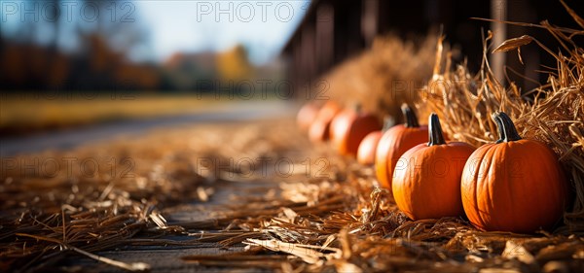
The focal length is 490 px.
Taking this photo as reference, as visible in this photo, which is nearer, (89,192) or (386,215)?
(386,215)

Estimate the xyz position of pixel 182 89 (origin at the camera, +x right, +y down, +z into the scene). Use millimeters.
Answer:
(-11779, -5026, 52344)

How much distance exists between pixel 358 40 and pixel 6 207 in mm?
9278

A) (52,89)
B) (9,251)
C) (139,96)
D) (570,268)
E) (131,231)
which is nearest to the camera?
(570,268)

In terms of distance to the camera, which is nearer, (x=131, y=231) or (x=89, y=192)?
(x=131, y=231)

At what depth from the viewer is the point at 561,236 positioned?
1.79 m

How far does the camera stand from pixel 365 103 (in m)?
5.38

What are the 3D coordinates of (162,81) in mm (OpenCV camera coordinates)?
(-13201, -5637, 49438)

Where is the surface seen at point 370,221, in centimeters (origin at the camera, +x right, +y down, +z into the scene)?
(35, 39, 219)

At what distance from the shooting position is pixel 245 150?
6352mm

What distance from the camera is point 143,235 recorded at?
2.35 metres

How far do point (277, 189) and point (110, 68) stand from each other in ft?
120

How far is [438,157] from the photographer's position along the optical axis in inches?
88.9

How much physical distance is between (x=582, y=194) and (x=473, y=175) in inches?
16.7

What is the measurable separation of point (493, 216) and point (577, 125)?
0.53 meters

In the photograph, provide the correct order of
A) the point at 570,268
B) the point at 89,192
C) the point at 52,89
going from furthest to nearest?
the point at 52,89, the point at 89,192, the point at 570,268

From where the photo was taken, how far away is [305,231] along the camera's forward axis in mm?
2164

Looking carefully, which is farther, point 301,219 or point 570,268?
point 301,219

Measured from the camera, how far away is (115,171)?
466cm

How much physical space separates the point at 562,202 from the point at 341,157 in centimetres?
283

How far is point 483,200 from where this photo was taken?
2012 millimetres

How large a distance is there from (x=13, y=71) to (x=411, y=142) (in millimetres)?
30248

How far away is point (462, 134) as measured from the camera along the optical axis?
8.87 ft
